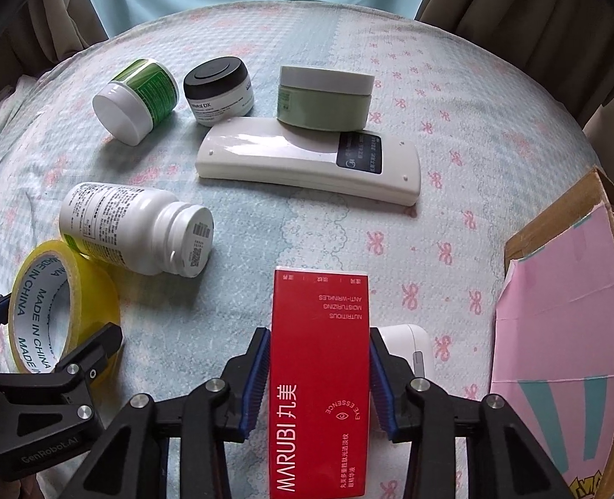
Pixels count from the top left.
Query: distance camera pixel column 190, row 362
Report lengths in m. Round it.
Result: 0.12
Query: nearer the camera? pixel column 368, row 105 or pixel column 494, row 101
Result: pixel column 368, row 105
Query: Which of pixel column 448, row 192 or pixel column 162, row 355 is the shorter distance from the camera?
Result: pixel column 162, row 355
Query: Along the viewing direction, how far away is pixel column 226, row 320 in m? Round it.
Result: 0.13
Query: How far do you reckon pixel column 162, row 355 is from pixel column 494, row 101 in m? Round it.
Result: 0.44
